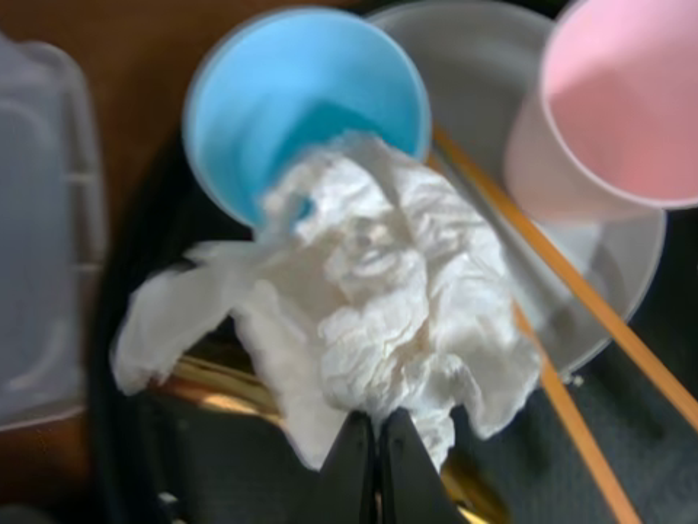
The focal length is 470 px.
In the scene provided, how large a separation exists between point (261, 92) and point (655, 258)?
179 millimetres

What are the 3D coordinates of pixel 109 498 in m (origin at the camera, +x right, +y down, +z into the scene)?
(-0.105, 0.104, 0.214)

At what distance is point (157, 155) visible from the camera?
236 millimetres

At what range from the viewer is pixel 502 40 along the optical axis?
229 millimetres

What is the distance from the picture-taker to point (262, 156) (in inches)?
6.89

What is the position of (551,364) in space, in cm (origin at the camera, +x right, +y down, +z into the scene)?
(8.5, 4.3, 19.1)

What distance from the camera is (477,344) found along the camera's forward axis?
0.360ft

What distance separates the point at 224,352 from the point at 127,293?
6.1 centimetres

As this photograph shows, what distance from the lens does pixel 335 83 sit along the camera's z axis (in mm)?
172

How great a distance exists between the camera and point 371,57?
15.9cm

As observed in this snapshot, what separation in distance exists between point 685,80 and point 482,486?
0.186m

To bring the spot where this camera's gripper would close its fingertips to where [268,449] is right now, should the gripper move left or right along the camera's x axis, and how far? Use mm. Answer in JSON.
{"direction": "left", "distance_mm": 44}

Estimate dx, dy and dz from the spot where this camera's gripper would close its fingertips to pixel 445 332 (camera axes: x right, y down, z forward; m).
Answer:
(0.016, -0.018, 0.012)

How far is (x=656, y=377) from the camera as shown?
0.182 m

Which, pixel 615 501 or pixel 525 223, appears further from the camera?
pixel 525 223

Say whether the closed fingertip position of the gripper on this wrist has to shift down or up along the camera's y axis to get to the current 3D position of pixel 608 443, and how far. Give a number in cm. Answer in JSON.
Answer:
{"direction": "down", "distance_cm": 5.0}

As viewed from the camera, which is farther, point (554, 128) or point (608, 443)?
point (608, 443)

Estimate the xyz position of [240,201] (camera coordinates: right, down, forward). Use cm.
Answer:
(-3.5, -2.0, 15.7)

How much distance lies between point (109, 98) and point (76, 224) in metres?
0.071

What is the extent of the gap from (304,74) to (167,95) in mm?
121

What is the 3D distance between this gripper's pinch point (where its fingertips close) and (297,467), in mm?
146

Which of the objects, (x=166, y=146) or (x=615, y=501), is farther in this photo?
(x=166, y=146)

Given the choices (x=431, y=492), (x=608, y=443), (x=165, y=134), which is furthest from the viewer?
(x=165, y=134)

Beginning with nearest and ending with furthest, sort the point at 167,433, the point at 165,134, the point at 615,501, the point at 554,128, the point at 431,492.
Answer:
the point at 431,492 < the point at 554,128 < the point at 615,501 < the point at 167,433 < the point at 165,134

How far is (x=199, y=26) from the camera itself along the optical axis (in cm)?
26.4

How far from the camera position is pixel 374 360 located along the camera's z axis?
100 millimetres

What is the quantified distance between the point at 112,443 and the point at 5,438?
6.4cm
